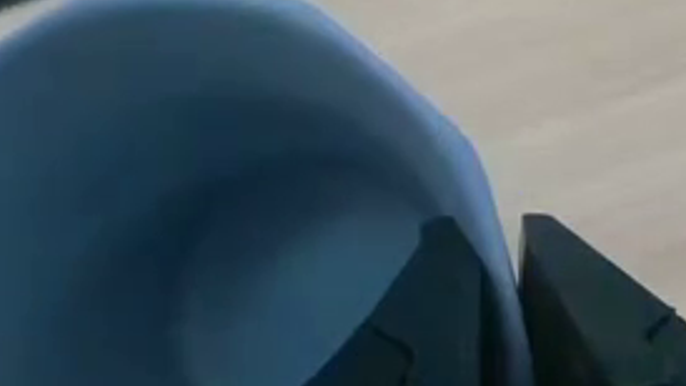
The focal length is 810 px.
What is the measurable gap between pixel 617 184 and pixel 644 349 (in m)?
0.15

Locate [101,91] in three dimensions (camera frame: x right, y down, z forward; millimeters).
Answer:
(-35, -15, 121)

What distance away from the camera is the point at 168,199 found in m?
0.15

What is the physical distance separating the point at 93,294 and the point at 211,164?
2.9 centimetres

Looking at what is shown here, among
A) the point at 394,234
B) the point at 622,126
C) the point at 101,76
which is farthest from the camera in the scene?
the point at 622,126

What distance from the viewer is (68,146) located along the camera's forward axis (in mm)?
126

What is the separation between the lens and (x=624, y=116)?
0.21m

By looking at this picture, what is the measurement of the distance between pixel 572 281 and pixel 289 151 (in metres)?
0.07

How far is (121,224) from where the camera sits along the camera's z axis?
14.3 cm

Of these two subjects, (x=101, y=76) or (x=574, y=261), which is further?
(x=101, y=76)

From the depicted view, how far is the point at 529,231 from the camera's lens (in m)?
0.10

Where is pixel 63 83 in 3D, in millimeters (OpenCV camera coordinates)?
(-39, -16, 117)

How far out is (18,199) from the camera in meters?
0.12

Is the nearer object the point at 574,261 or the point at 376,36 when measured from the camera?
the point at 574,261

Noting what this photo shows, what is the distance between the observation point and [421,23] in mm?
228

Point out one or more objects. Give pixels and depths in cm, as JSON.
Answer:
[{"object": "blue-grey mug", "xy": [151, 231], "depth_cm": 14.8}]

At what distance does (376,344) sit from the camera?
0.07m
